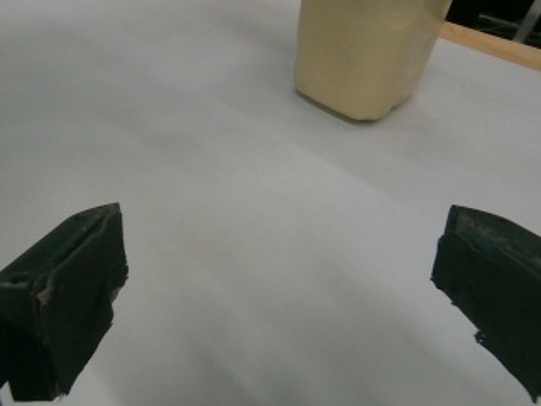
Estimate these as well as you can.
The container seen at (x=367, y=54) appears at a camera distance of 23.8 centimetres.
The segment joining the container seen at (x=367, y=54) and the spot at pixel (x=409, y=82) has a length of 5.6 centimetres.
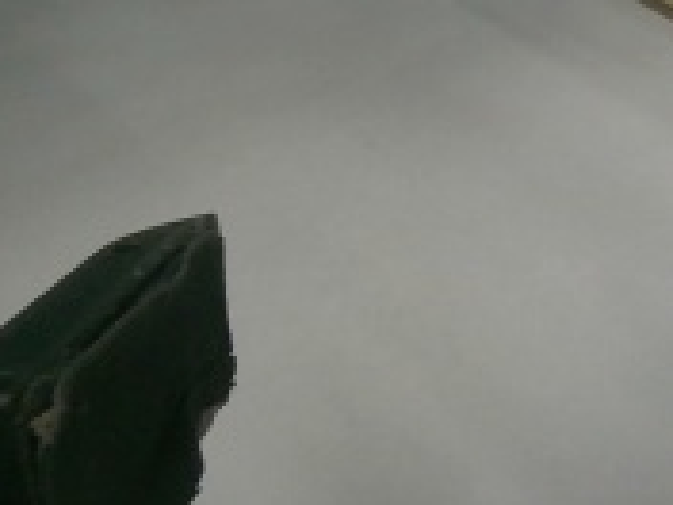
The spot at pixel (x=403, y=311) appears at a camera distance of 20.9 centimetres.
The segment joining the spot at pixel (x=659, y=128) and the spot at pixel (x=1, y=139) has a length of 19.7 centimetres.
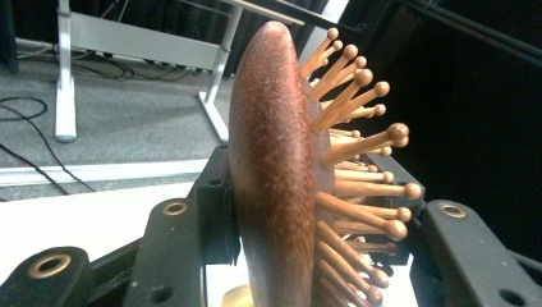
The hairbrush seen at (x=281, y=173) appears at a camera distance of 6.5 centimetres.
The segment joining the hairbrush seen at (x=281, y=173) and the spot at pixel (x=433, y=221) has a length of 4.0 centimetres.
